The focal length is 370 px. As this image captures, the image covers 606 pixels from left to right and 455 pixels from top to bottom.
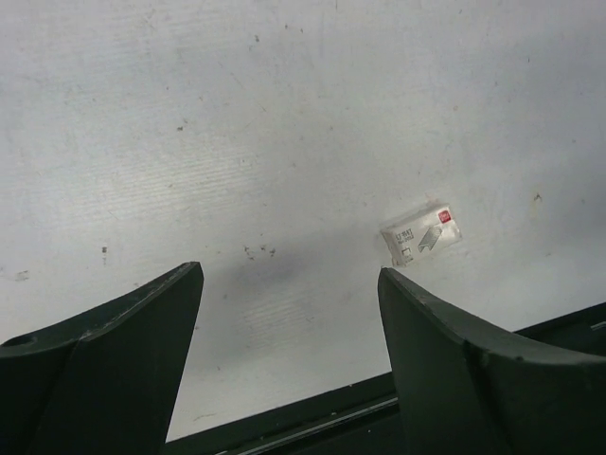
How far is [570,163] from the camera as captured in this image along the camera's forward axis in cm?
31.8

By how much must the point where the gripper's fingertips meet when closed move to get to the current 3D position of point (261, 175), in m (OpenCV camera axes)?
(-0.023, -0.057, 0.119)

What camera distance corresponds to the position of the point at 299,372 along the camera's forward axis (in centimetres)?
27.7

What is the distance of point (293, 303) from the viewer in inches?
10.83

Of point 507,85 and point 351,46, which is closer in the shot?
point 351,46

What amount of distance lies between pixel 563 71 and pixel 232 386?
1.222ft

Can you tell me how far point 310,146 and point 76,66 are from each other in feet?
0.543

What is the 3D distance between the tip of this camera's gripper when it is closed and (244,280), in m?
0.125

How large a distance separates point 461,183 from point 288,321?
176 millimetres

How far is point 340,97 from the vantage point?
0.278m

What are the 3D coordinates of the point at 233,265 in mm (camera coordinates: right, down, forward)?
(-48, 24, 266)

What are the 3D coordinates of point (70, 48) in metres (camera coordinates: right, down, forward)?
(-0.152, -0.121, 0.243)

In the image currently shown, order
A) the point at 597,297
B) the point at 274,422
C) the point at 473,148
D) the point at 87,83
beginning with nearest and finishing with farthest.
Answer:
the point at 87,83 < the point at 274,422 < the point at 473,148 < the point at 597,297

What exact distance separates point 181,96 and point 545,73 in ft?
0.976

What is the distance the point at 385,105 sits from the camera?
28.5 centimetres

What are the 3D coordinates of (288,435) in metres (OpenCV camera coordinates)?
(-0.010, 0.154, 0.280)

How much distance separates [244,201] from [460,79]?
19.8 centimetres

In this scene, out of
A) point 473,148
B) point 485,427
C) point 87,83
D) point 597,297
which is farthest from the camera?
point 597,297

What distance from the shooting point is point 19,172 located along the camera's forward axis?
239mm

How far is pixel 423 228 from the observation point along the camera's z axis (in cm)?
27.4

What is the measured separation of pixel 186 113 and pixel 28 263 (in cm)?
14.3

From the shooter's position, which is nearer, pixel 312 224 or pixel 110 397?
pixel 110 397

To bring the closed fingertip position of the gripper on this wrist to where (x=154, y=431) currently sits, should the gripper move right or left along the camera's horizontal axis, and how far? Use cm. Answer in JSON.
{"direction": "left", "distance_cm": 3.7}

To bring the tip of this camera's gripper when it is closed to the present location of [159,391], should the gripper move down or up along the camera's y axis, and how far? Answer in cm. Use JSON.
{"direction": "down", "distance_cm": 3.0}

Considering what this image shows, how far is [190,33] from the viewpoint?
25.7cm

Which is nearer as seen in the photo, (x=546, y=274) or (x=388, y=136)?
(x=388, y=136)

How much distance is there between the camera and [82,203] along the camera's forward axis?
0.809 feet
